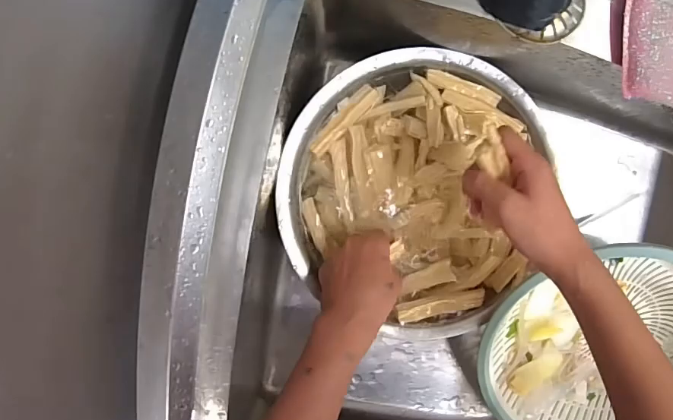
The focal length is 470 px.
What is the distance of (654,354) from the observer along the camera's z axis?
23.4cm

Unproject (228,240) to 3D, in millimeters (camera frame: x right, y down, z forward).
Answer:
(-76, 21, 319)

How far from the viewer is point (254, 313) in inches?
19.64

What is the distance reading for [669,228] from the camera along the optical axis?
19.57 inches

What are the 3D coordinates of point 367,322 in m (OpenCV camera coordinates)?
(0.023, 0.087, 0.357)

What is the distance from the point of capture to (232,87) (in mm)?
306

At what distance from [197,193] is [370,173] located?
18.7 cm

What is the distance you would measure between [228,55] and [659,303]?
50.1 centimetres

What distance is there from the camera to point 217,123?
307mm

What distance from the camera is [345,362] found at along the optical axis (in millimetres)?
330

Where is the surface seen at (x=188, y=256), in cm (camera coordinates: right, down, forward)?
(-10.3, 3.1, 31.3)

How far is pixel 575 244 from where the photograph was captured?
0.949 ft

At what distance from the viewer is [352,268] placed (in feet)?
1.265

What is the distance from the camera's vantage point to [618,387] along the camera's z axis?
0.818ft
